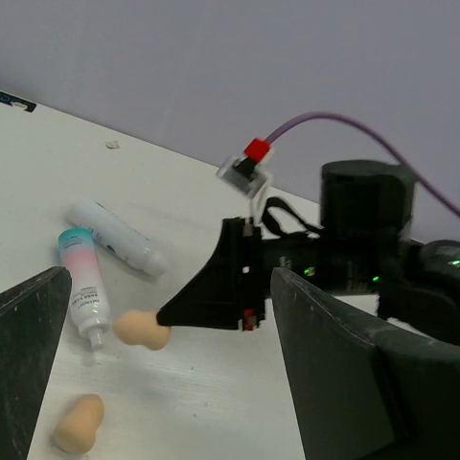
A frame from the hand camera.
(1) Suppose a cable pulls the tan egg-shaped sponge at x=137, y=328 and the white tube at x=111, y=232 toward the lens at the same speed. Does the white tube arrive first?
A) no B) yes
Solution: A
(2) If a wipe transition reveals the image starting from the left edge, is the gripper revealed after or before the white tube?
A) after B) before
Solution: A
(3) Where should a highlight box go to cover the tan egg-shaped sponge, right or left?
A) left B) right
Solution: A
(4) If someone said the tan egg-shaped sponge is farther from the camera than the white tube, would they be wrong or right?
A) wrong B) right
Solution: A
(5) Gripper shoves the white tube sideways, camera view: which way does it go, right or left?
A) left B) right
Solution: A
